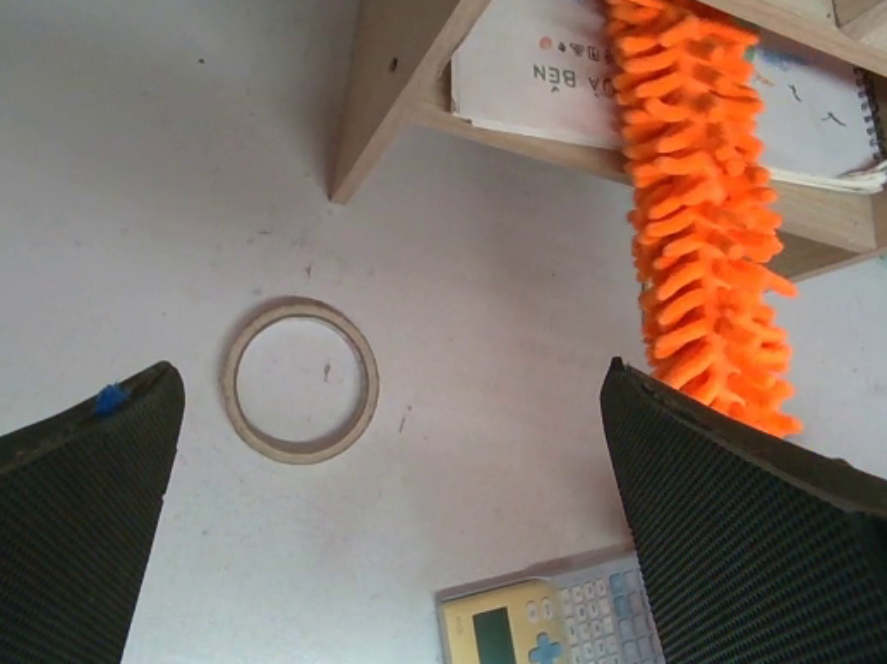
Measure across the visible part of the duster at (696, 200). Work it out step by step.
Real span ~ 6.6 cm
Edges: (630, 210), (778, 190)
Span in the image = sqrt((778 - 630)**2 + (210 - 190)**2) = 149 px
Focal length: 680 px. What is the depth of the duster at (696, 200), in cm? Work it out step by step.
Depth = focal length * real span / span in the image = 680 * 6.6 / 149 = 30.1 cm
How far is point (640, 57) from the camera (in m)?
0.309
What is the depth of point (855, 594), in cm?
6.6
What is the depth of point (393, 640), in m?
0.378
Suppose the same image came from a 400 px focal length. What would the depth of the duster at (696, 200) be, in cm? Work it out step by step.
Depth = focal length * real span / span in the image = 400 * 6.6 / 149 = 17.7 cm
